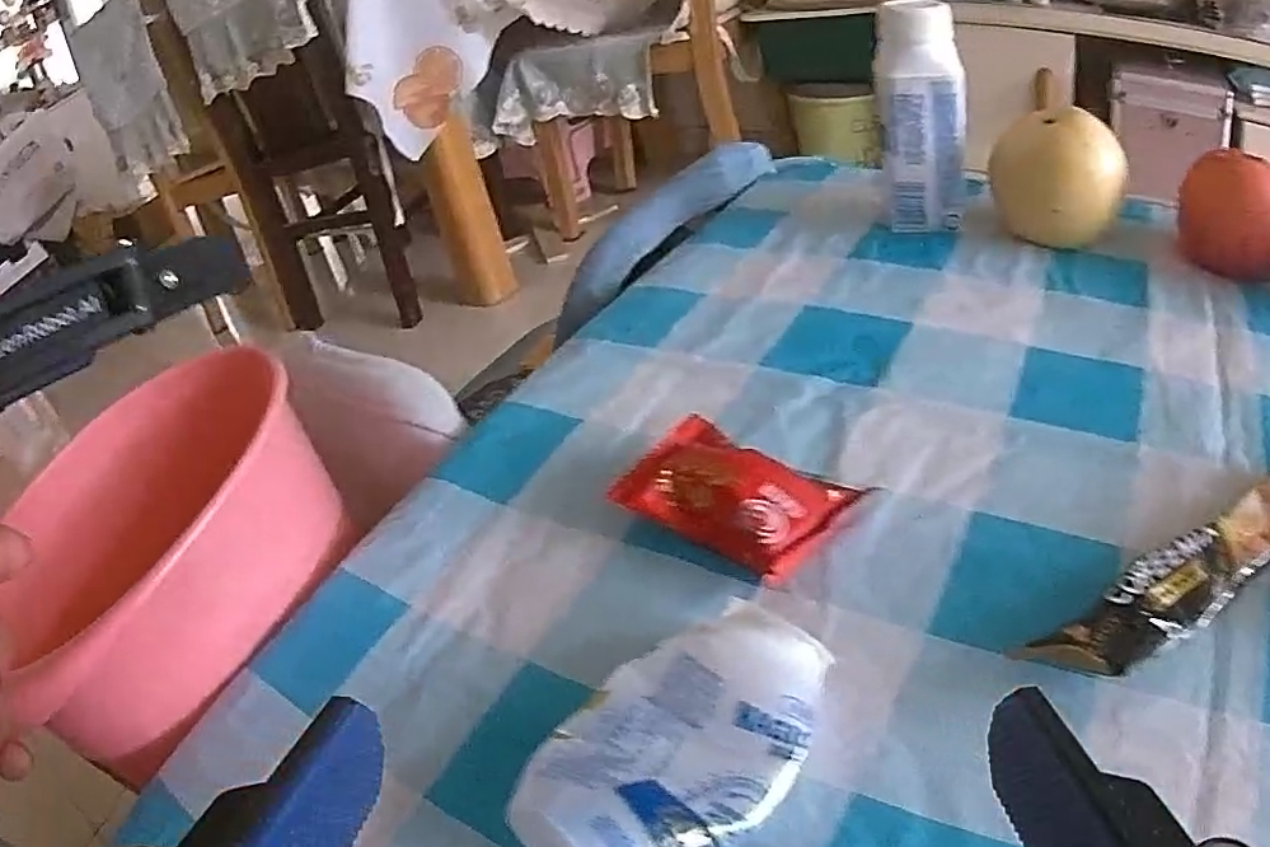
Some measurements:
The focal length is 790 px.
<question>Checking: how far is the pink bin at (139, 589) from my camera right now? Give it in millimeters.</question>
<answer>~215 mm</answer>
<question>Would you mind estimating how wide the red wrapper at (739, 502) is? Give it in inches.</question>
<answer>~1.4 in</answer>
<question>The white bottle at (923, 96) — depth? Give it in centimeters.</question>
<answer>~37.1 cm</answer>
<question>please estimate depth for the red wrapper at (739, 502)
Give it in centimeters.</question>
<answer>~25.0 cm</answer>
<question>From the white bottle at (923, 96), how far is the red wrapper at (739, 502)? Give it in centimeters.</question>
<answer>~27.0 cm</answer>
